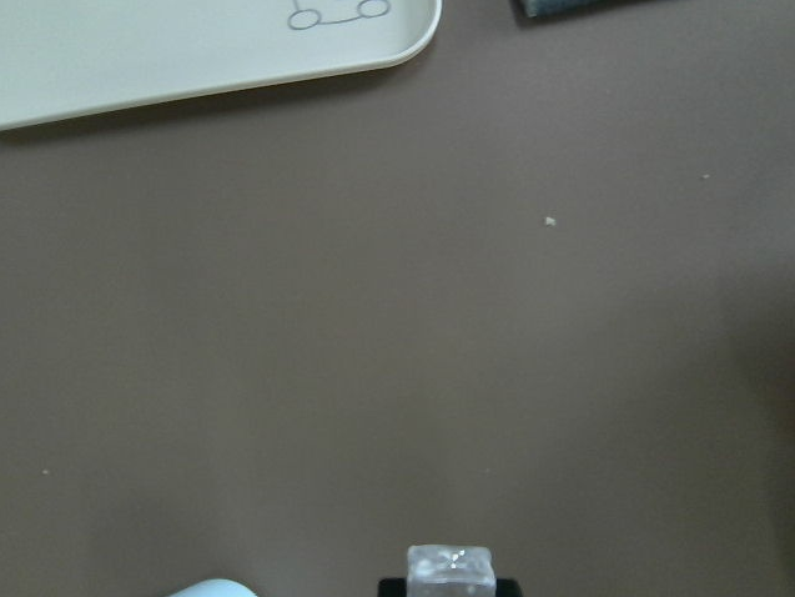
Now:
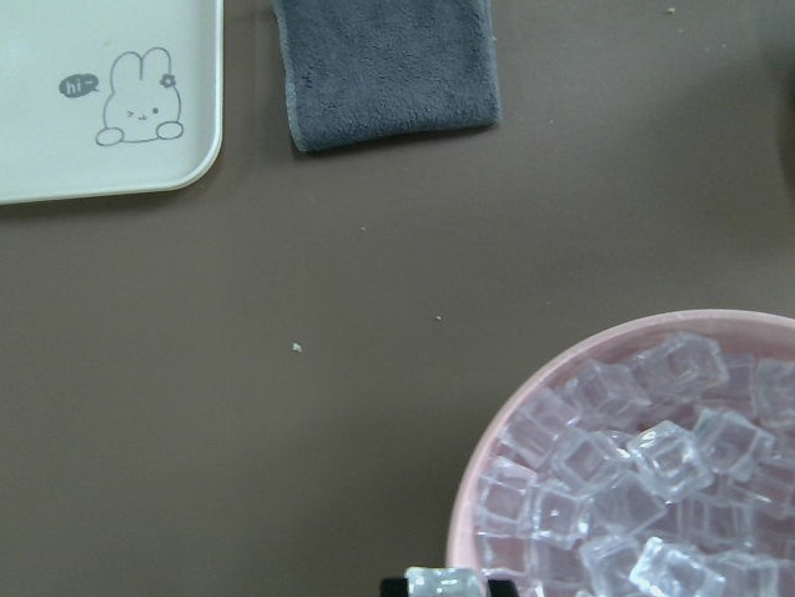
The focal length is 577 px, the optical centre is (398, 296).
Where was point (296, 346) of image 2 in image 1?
[549, 220]
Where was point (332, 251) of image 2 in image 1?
[576, 118]
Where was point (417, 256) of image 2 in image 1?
[672, 115]
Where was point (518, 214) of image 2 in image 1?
[776, 64]
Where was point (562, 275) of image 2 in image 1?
out of view
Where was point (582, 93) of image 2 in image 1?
out of view
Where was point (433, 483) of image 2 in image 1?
[723, 348]
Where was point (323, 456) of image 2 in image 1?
[595, 332]
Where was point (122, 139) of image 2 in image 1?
[320, 20]
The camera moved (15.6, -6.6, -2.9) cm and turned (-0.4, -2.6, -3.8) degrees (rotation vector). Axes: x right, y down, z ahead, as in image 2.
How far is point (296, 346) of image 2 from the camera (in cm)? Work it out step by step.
Match in image 1: (549, 220)
Lens distortion: small
With the camera's turn undone = (549, 220) rotated by (0.4, 2.6, 3.8) degrees = (582, 226)
Parallax in x = 582 − 296 = 286 px
Pixels from centre = 582 − 398 = 184 px
Depth = (focal length × move right − pixels from centre × move ahead) ÷ parallax = (577 × 15.6 − 184 × (-2.9)) ÷ 286 = (9001.2 − (-533.6)) ÷ 286 = 9534.8 ÷ 286 = 33.3 cm
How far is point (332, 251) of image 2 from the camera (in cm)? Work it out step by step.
Match in image 1: (576, 118)
Lens distortion: small
With the camera's turn undone = (576, 118) rotated by (0.4, 2.6, 3.8) degrees = (617, 124)
Parallax in x = 617 − 332 = 285 px
Pixels from centre = 617 − 398 = 219 px
Depth = (focal length × move right − pixels from centre × move ahead) ÷ parallax = (577 × 15.6 − 219 × (-2.9)) ÷ 285 = (9001.2 − (-635.1)) ÷ 285 = 9636.3 ÷ 285 = 33.8 cm
